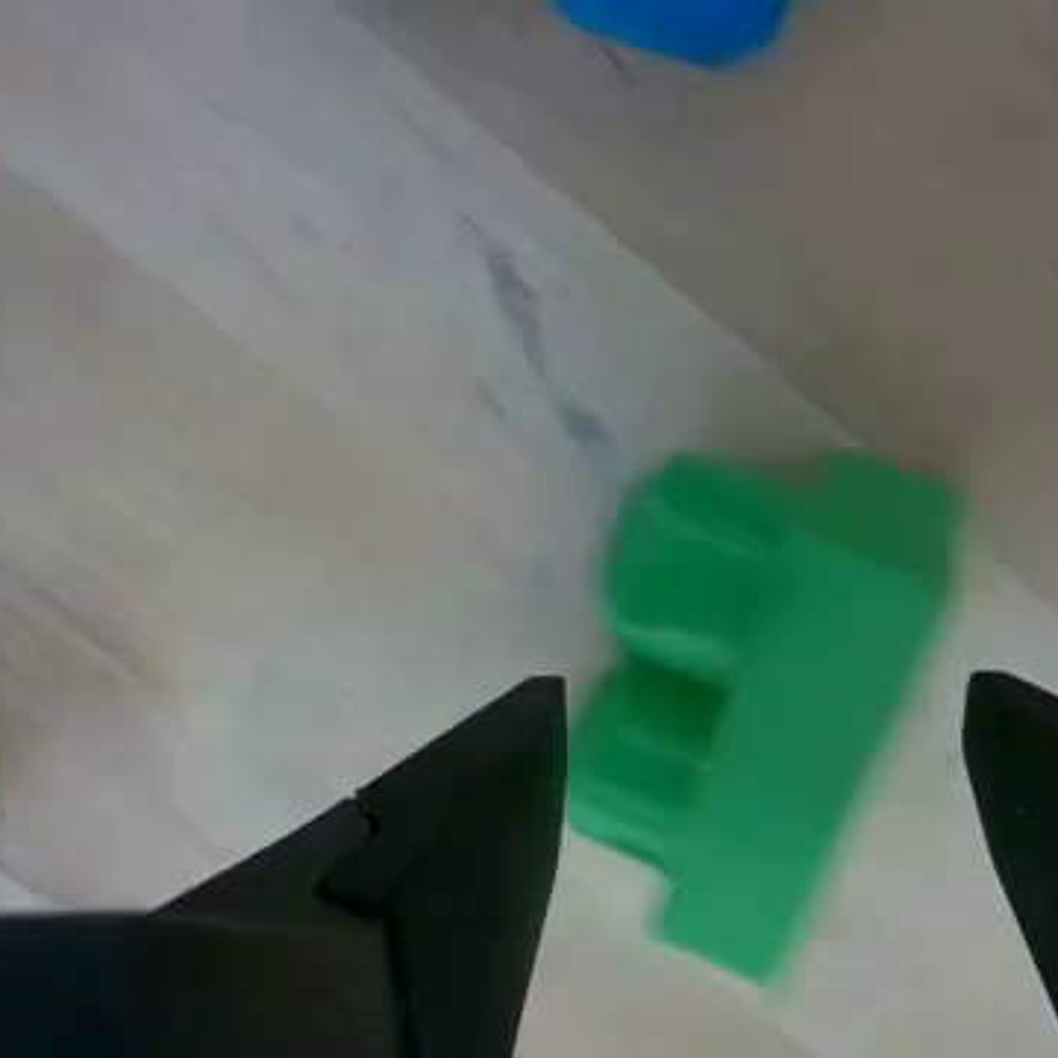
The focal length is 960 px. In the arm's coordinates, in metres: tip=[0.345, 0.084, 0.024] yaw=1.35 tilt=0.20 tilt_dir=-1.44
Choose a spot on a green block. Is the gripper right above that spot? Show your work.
Green block: at (786, 706)
Going straight down, the gripper lands at: (765, 678)
Gap right in the image ≈ 0.002 m
Gap up in the image ≈ -0.004 m
Image right, in the arm's axes = (cos(yaw), sin(yaw)) = (cos(1.35), sin(1.35)) = (0.219, 0.976)
Image up, in the arm's axes = (-sin(yaw), cos(yaw)) = (-0.976, 0.219)
Move = gap right × image right + gap up × image up = 0.002 × (0.219, 0.976) + (-0.004) × (-0.976, 0.219) = (0.004, 0.001) m
New position = tip + move = (0.345, 0.084) + (0.004, 0.001) = (0.349, 0.085) m
Length of the move = √(0.004² + 0.001²) = 0.004 m
Lined up (within 0.02 m)? 0.004 < 0.02, so yes
